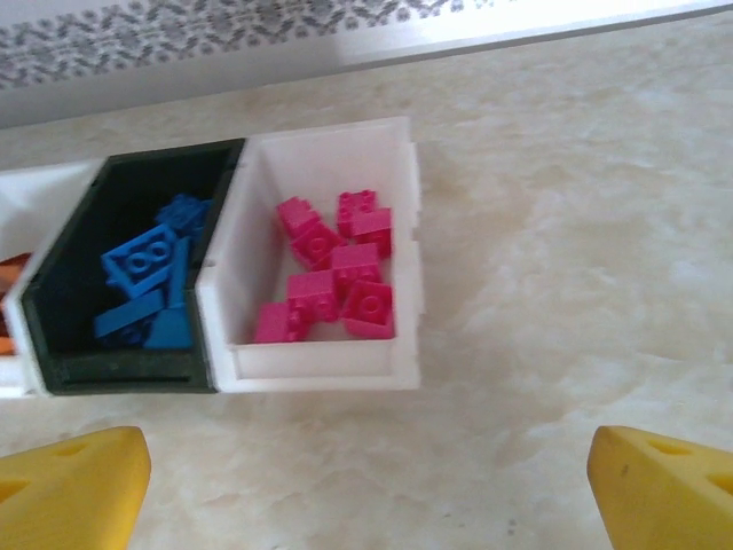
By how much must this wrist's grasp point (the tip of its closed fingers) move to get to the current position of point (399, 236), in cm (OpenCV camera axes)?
(1.7, -5.9, 15.6)

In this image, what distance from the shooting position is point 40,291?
278mm

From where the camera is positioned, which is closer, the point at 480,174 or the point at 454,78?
the point at 480,174

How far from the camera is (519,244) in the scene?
329 mm

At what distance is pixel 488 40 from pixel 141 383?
498 mm

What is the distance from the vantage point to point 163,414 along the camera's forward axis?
297 millimetres

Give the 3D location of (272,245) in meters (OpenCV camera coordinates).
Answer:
(-0.071, -0.025, 0.337)

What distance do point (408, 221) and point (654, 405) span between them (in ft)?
0.56

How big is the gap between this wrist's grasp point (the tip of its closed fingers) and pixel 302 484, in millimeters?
184

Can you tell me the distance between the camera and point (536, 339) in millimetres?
281

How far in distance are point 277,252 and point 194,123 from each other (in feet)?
0.89

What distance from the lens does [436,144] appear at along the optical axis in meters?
0.41

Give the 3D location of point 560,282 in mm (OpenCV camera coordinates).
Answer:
(131, 2, 303)

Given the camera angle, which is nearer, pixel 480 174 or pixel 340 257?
pixel 340 257

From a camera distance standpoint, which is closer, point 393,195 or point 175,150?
point 393,195

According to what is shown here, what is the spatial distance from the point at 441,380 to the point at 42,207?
0.37 metres

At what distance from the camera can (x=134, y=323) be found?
12.27 inches

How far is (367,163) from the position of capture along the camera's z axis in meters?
0.34

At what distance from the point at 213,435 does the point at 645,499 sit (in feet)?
0.85

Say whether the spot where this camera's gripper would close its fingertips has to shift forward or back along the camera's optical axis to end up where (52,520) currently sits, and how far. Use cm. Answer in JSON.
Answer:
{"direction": "back", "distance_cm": 2.7}

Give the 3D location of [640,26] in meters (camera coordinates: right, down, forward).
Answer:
(0.295, -0.272, 0.480)

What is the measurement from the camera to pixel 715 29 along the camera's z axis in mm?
447

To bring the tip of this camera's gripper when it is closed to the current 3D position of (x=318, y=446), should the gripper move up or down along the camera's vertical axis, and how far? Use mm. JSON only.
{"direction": "down", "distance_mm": 63}

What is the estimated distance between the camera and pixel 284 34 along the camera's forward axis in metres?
0.52

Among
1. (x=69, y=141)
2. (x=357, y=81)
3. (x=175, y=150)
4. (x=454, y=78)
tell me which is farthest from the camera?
(x=69, y=141)

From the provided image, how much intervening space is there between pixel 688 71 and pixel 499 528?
0.44 meters

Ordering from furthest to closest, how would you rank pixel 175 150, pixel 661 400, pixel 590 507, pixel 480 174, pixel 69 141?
pixel 69 141
pixel 480 174
pixel 175 150
pixel 661 400
pixel 590 507
